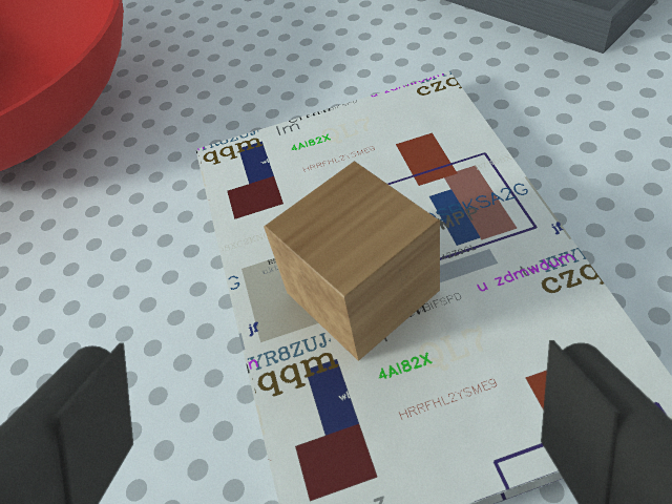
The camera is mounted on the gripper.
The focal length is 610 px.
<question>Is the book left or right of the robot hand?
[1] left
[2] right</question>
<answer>[2] right</answer>
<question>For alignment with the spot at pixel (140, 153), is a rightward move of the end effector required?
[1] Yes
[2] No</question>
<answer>[2] No</answer>
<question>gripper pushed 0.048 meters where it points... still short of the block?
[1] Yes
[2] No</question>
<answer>[1] Yes</answer>
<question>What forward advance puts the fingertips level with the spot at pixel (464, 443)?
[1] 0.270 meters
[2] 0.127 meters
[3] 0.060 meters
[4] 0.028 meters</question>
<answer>[3] 0.060 meters</answer>
